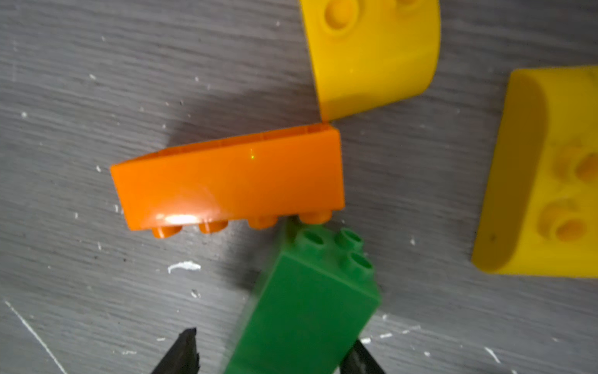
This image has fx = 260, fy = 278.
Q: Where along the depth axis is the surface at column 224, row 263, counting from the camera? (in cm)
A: 11.0 cm
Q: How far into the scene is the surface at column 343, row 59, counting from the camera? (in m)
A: 0.070 m
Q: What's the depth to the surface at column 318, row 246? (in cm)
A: 7.7 cm
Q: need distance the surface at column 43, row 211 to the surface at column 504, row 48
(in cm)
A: 18.6 cm
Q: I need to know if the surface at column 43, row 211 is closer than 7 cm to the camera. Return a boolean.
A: false
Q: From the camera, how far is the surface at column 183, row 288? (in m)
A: 0.114 m
